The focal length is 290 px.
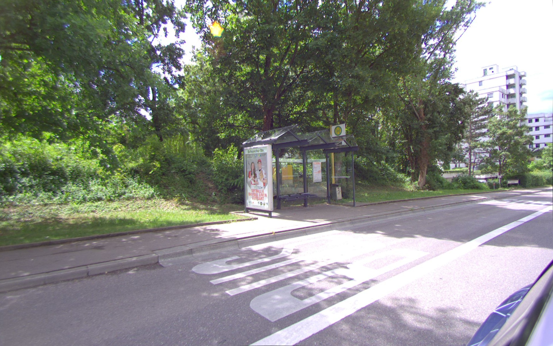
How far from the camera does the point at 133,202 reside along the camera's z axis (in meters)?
10.8

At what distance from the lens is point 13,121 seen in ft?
23.9

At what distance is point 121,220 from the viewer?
25.9 ft

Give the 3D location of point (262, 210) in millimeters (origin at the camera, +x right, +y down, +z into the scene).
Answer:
(-320, 1267, 9249)

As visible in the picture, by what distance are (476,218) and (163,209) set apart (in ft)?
36.4

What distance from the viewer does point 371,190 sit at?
19919mm

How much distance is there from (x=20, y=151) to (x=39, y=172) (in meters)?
1.04

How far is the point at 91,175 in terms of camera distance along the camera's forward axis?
11520mm

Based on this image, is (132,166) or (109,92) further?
(132,166)

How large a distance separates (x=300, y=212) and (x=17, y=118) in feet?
27.6

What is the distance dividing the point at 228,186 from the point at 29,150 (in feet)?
25.7

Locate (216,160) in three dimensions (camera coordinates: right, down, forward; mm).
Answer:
(-3255, -509, 16491)

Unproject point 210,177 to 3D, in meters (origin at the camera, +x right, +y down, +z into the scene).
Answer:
(-3.20, 0.38, 14.74)

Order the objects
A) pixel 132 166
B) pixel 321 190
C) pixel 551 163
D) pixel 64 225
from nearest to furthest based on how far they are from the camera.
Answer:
1. pixel 64 225
2. pixel 132 166
3. pixel 321 190
4. pixel 551 163

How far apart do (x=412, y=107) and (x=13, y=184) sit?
24934 mm

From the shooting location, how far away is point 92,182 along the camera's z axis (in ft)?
36.6

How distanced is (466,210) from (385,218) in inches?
200

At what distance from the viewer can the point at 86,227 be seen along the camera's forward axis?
7.04 m

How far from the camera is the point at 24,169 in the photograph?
10.4 metres

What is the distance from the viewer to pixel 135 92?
19.1 feet

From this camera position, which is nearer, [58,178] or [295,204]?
[58,178]

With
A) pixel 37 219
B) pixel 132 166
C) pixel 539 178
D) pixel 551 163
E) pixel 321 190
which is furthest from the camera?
pixel 551 163

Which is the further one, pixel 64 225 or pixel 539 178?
pixel 539 178
